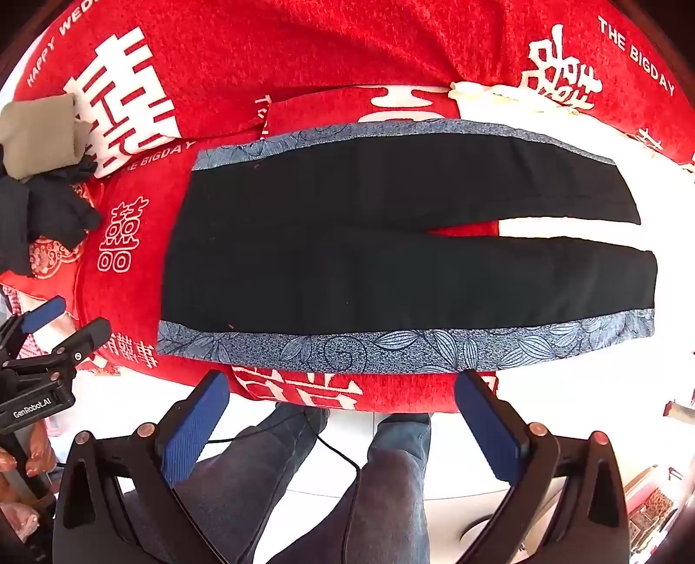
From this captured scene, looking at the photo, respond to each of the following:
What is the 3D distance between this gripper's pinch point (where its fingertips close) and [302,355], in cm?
18.8

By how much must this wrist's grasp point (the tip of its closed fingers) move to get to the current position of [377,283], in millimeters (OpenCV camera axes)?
(36, -50, 153)

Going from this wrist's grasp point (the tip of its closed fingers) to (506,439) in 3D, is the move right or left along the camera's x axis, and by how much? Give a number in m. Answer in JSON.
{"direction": "right", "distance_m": 0.051}

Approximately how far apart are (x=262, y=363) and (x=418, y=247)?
231 millimetres

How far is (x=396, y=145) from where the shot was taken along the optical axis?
1.044ft

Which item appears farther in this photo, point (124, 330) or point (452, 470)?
point (452, 470)

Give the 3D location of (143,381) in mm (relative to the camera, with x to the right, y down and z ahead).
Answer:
(-937, 402, 939)

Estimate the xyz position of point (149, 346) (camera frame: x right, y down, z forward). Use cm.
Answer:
(-35.1, 9.2, 38.1)

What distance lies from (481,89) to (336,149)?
0.886 ft

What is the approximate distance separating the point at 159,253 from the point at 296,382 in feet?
1.055

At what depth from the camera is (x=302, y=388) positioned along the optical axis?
34.6cm

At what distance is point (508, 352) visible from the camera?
0.842ft

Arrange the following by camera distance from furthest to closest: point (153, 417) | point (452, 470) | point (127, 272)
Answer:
point (153, 417) → point (452, 470) → point (127, 272)

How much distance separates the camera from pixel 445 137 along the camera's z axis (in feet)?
0.998

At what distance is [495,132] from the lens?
0.943 ft

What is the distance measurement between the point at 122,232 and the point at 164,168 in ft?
0.534

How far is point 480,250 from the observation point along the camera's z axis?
262 mm

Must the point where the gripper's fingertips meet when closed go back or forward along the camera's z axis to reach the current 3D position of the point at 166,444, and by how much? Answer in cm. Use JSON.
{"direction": "back", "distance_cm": 6.9}

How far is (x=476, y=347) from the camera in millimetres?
265

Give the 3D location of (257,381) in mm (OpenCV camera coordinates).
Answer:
(-127, 128, 367)

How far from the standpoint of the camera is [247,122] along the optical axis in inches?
15.76

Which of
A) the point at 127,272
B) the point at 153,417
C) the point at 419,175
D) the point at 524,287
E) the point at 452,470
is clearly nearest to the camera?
the point at 524,287

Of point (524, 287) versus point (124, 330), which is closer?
point (524, 287)

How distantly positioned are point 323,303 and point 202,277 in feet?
0.616

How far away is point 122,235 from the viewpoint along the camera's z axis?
0.403m

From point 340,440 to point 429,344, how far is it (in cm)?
64.6

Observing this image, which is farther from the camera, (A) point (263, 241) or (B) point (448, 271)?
(A) point (263, 241)
